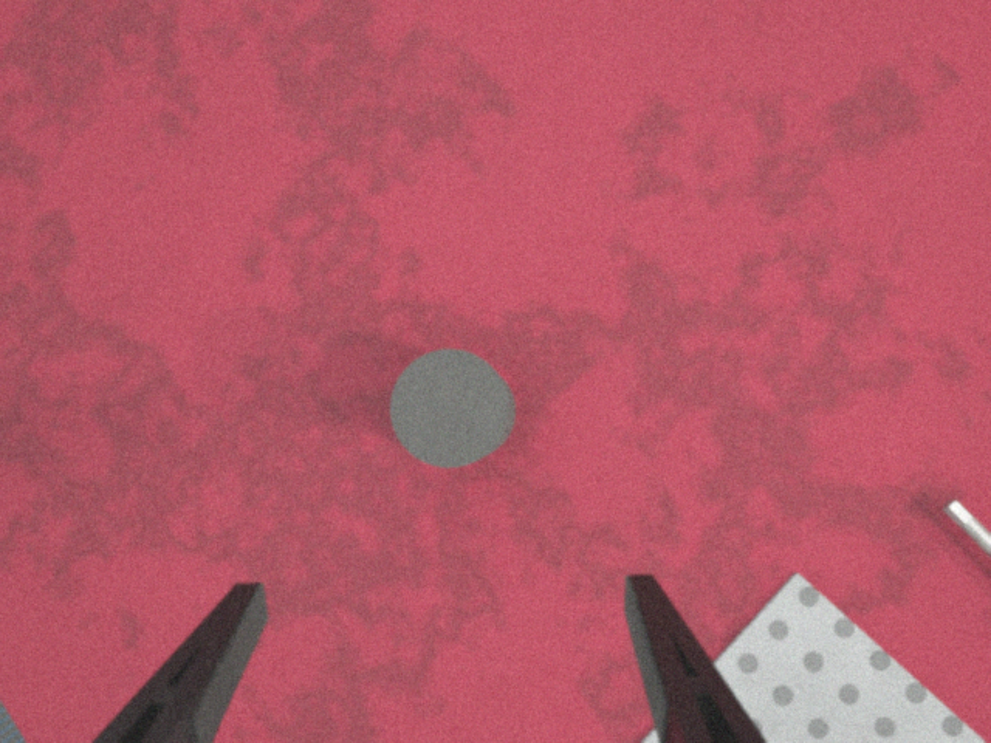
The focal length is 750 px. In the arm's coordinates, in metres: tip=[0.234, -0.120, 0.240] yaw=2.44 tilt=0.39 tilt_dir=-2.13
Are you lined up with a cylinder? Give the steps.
Cylinder: pixel (451, 409)
Going straight down, the gripper lands at: (510, 484)
Gap right in the image ≈ -0.019 m
Gap up in the image ≈ 0.035 m
Image right, in the arm's axes = (cos(yaw), sin(yaw)) = (cos(2.44), sin(2.44)) = (-0.764, 0.645)
Image up, in the arm's axes = (-sin(yaw), cos(yaw)) = (-0.645, -0.764)
Move = gap right × image right + gap up × image up = -0.019 × (-0.764, 0.645) + 0.035 × (-0.645, -0.764) = (-0.008, -0.039) m
Goal = tip + move = (0.234, -0.120) + (-0.008, -0.039) = (0.226, -0.159) m
Distance to move = √((-0.008)² + (-0.039)²) = 0.040 m
Lined up (within 0.02 m)? 0.040 ≥ 0.02, so no
